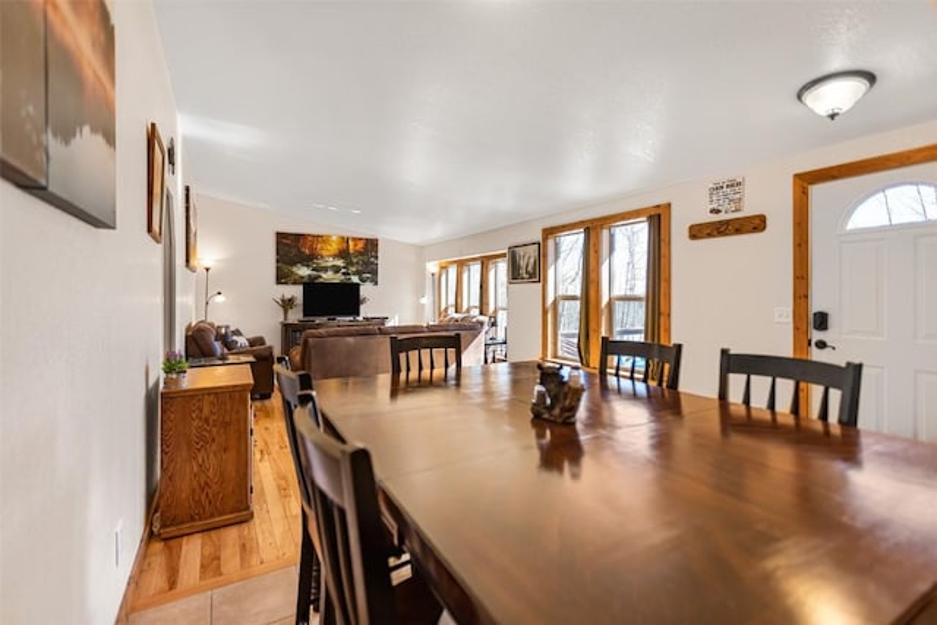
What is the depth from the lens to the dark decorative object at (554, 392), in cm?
138.6
